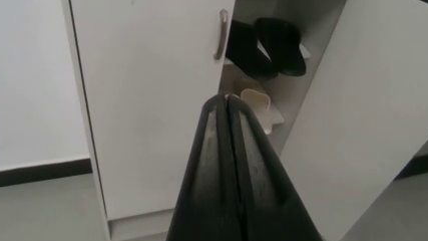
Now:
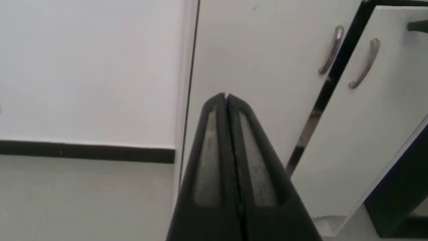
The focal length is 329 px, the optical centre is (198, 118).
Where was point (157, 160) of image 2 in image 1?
[77, 172]
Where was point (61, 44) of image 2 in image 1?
out of view
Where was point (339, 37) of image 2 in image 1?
[225, 21]
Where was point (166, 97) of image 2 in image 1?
[75, 106]
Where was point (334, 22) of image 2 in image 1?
[216, 7]
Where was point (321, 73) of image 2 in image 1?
[216, 59]
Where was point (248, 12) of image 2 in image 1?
[126, 7]
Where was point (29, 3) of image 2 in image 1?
out of view
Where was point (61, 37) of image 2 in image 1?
out of view
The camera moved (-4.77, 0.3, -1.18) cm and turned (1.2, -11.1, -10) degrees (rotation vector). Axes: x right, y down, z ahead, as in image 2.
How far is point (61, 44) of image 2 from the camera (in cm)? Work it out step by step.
Same point in image 1: out of view, so can't triangulate
Depth ≈ 69.4 cm
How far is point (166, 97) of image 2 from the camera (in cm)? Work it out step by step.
Same point in image 1: (75, 106)
Lens distortion: small
Without the rotation = (75, 106) rotated by (-1.2, 11.1, 10) degrees = (146, 99)
Disparity in x = 146 - 166 = -20 px
Pixels from centre = 146 - 198 = -52 px
Depth = (focal length * move right - pixels from centre * move ahead) / disparity = (329 * (-4.77) - (-52) * (-1.18)) / (-20) = (-1569.33 - 61.36) / (-20) = -1630.69 / (-20) = 81.5 cm
